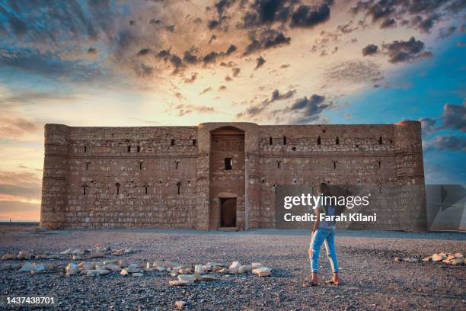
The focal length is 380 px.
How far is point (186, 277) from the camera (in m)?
7.24
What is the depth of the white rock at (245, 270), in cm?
835.9
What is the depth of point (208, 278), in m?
7.40
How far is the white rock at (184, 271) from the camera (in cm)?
816.4
